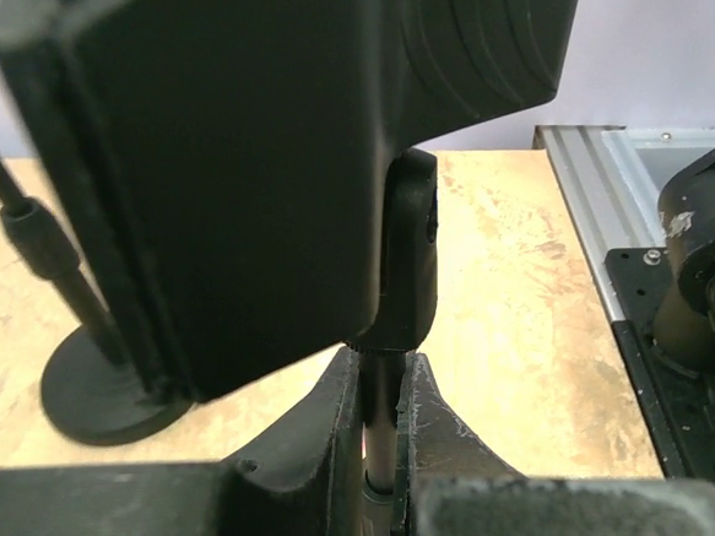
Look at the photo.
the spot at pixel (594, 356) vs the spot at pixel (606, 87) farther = spot at pixel (606, 87)
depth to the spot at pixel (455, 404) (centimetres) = 34.7
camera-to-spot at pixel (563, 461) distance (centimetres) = 31.3
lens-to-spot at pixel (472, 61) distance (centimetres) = 7.0
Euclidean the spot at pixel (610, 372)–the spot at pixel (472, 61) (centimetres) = 34.3
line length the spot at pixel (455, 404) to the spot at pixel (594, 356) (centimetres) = 11.0
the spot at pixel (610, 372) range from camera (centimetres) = 35.4
